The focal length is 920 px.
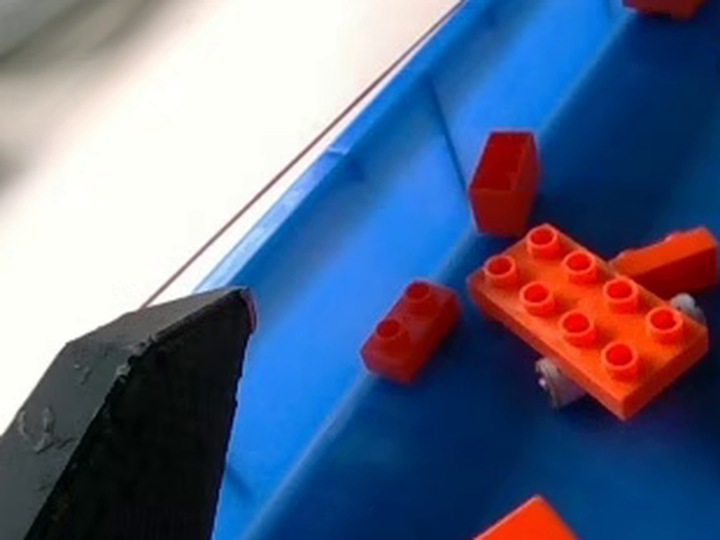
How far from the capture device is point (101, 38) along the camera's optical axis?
1.553 ft

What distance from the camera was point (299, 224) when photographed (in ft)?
0.754

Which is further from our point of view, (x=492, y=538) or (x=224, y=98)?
(x=224, y=98)

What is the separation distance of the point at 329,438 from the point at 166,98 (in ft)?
0.724

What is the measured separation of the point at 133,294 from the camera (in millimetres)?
315

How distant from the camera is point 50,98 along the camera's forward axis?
0.440 metres

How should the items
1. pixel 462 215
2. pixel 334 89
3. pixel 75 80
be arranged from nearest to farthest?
pixel 462 215, pixel 334 89, pixel 75 80

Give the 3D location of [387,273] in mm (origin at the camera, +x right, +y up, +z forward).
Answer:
(8, -1, 259)

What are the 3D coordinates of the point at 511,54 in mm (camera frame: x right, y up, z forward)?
(49, 70, 292)

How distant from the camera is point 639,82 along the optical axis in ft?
1.037

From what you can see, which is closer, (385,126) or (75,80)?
(385,126)

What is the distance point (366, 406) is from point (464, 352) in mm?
30

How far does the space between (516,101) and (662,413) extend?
122mm

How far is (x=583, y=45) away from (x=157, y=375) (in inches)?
11.14

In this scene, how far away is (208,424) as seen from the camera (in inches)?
3.47

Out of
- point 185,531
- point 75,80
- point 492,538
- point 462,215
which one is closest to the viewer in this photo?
point 185,531

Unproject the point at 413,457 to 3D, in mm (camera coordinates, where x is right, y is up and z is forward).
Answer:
(14, -48, 234)

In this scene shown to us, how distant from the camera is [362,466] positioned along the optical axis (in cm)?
23.6

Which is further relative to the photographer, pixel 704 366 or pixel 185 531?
pixel 704 366

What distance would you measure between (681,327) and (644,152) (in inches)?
3.88

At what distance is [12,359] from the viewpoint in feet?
1.024

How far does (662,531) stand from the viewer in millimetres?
198

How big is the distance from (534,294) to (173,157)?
0.641ft
